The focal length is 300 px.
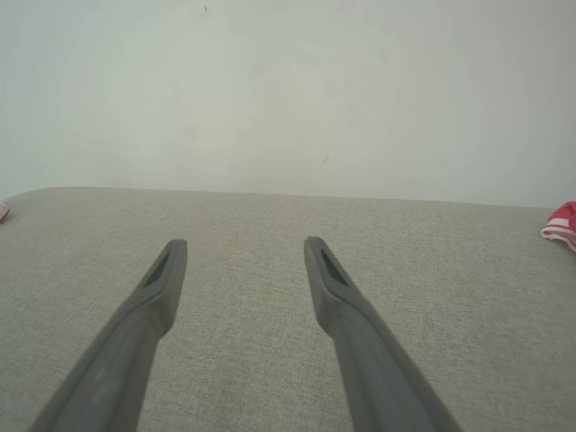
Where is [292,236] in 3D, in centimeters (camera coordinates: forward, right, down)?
(27.6, 0.5, 1.9)

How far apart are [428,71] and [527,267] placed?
0.312 metres

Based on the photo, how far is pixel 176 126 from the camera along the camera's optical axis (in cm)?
56.1

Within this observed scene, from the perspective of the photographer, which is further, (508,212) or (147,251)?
(508,212)

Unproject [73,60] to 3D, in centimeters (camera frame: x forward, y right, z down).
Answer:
(55.8, -42.5, -31.3)

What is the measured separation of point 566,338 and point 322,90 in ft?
1.362

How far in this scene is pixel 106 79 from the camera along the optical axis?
55.7 cm

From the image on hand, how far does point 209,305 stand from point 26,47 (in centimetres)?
75.0

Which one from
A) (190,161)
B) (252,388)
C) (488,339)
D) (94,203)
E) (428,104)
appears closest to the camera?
(252,388)

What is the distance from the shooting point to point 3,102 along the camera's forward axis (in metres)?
0.648

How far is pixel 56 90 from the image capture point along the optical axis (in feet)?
1.957

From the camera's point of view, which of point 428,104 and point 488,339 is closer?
point 488,339

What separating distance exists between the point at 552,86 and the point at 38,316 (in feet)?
2.007

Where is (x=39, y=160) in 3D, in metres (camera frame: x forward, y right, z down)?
(0.697, -0.635, -0.146)

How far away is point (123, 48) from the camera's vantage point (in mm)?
524

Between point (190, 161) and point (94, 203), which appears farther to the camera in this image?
point (190, 161)

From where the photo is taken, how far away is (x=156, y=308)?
7.5cm

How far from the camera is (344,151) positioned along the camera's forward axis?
0.504 meters

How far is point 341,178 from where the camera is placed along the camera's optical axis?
0.524 meters

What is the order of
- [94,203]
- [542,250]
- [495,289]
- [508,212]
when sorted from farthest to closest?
1. [94,203]
2. [508,212]
3. [542,250]
4. [495,289]

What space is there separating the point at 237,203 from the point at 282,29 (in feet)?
0.913

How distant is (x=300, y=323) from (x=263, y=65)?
0.429 meters

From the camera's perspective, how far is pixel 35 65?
58.4 cm
